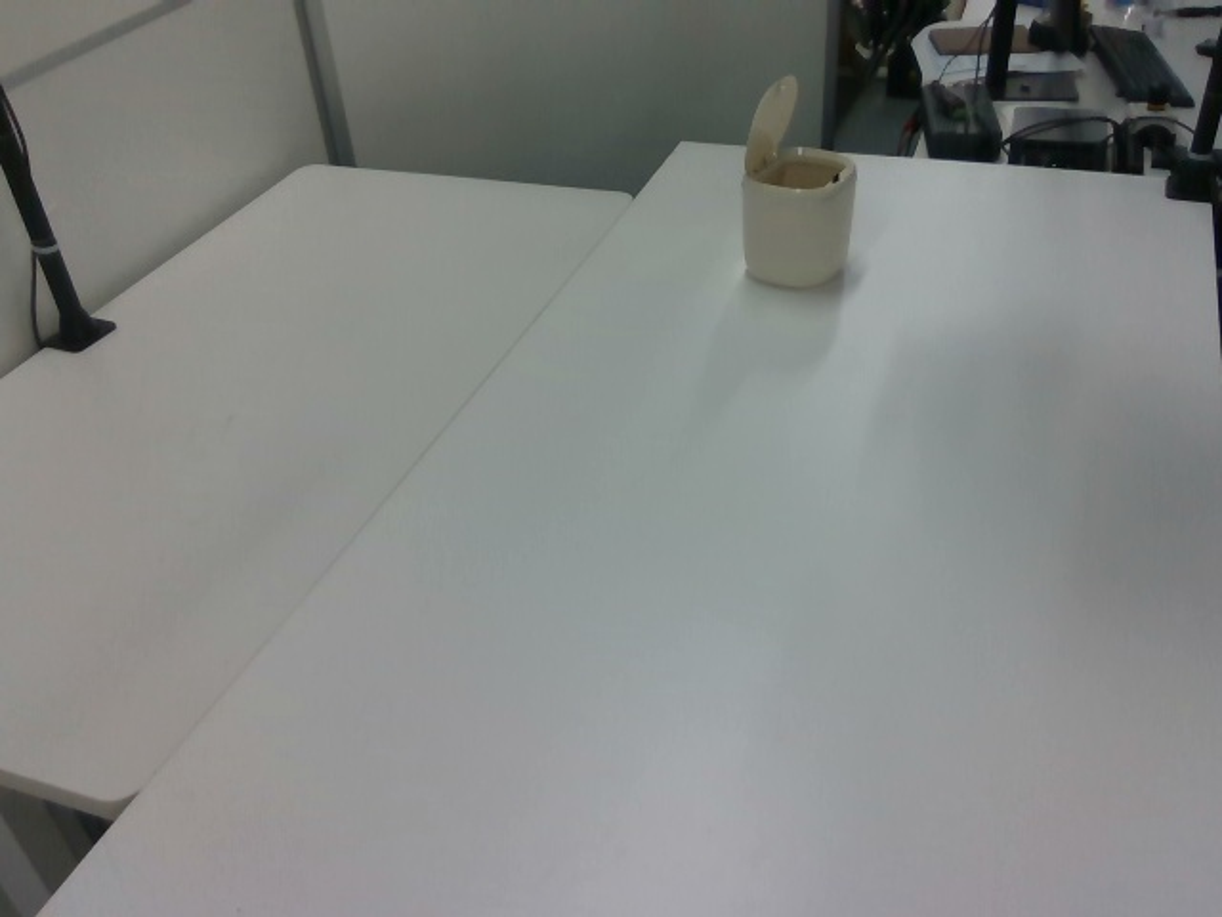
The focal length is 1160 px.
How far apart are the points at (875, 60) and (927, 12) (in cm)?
6.7
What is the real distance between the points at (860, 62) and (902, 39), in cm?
4.8
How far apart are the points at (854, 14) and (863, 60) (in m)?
0.076
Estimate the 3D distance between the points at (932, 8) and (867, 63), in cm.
8.1
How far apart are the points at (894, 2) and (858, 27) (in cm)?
4.2
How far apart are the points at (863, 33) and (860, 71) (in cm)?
6.0
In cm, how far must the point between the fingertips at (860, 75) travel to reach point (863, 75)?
1.8
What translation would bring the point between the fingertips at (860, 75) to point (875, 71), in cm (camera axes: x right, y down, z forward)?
1.3, 0.0, -1.3
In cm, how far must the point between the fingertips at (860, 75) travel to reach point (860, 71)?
1.9
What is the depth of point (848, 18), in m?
1.161
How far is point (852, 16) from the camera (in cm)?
114.3
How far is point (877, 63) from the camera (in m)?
1.219
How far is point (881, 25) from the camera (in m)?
1.176
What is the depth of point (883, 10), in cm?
115.2
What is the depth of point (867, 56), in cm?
120.6
